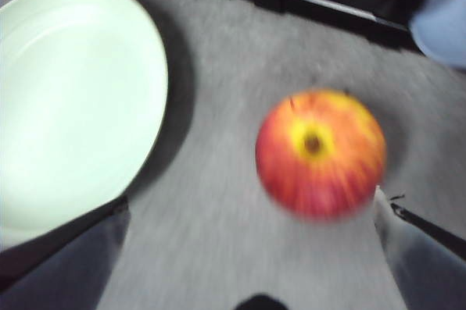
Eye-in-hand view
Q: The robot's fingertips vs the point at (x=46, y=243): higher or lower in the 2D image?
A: The robot's fingertips are higher in the 2D image.
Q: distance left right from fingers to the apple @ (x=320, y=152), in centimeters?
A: I'd say 3 centimeters to the right.
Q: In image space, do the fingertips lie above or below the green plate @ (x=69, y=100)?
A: In the image, the fingertips are below the green plate @ (x=69, y=100).
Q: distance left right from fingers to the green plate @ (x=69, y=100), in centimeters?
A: I'd say 15 centimeters to the left.
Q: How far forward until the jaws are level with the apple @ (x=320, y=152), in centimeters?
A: Approx. 5 centimeters.
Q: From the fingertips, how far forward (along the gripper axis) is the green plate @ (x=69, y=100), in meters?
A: 0.16 meters along the approach axis.
